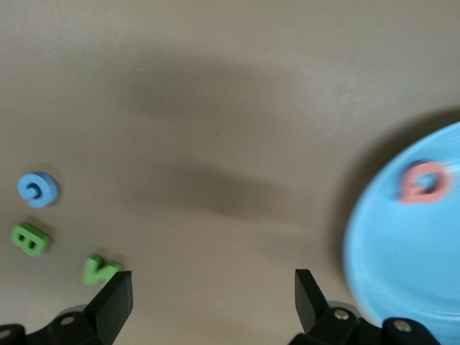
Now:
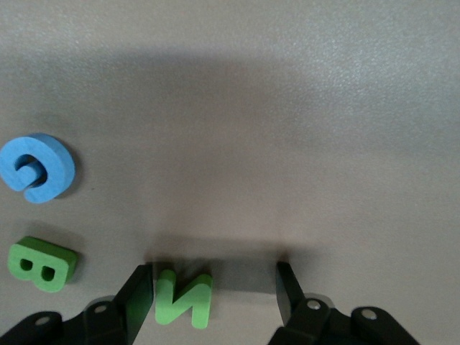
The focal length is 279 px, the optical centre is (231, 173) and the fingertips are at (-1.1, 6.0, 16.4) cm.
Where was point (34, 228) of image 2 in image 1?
[29, 218]
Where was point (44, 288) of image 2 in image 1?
[28, 252]
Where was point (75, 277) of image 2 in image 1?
[47, 250]
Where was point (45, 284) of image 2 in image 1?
[29, 250]
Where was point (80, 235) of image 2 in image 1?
[54, 227]
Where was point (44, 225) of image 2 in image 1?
[35, 218]
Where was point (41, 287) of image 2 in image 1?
[26, 251]
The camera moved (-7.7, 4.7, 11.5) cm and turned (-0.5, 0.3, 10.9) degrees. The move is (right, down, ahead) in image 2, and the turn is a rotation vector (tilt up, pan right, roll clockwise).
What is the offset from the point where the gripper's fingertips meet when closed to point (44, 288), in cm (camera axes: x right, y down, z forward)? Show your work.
Match in image 1: (28, 252)
Lens distortion: small
Without the rotation = (28, 252) rotated by (0.5, -0.3, -10.9) degrees = (45, 287)
Disparity in x = 45 - 44 = 1 px, too small to triangulate
Depth ~ 14.7 cm
Right of the camera ~ -10.0 cm
Down from the camera ~ 6.1 cm
From the fingertips = (right, down, depth) - fingertips = (-10.0, 6.1, 14.7) - (-1.1, 6.0, 16.4) = (-8.9, 0.1, -1.7) cm
Would the fingertips close on that exact spot? no
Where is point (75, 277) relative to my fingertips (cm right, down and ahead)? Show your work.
Match in image 1: (47, 250)
Lens distortion: small, but the point shifts too little to triangulate reliably
Depth ~ 15.4 cm
Right of the camera = (x - centre x) * depth / focal length = (75 - 231) * 15.4 / 279 = -8.6 cm
Down from the camera = (y - centre y) * depth / focal length = (277 - 173) * 15.4 / 279 = 5.7 cm
From the fingertips = (right, down, depth) - fingertips = (-8.6, 5.7, 15.4) - (-1.1, 6.0, 16.4) = (-7.5, -0.3, -1.0) cm
Would the fingertips close on that exact spot? no
